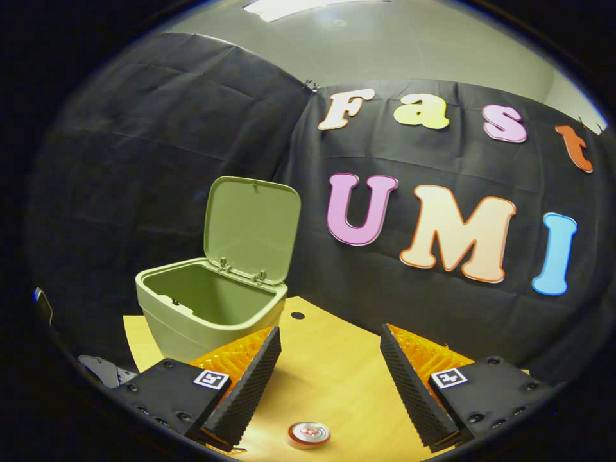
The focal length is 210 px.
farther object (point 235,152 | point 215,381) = point 235,152
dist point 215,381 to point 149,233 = 40.1 inches
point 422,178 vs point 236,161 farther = point 236,161
